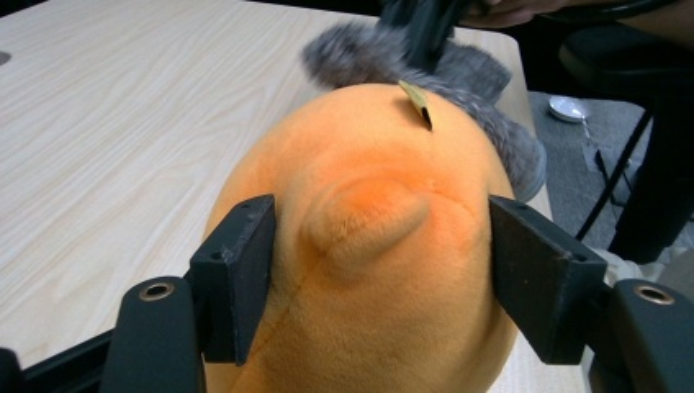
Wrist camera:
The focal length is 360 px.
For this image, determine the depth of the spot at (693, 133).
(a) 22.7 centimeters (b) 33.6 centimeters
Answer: b
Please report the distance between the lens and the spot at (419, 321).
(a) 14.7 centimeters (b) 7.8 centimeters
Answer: b
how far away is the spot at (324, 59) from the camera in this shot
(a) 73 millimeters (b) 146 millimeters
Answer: b
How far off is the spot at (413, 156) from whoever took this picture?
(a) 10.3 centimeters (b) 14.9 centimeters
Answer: a
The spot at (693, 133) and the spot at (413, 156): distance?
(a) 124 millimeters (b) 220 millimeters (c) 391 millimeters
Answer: c
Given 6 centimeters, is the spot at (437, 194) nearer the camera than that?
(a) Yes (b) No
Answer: b
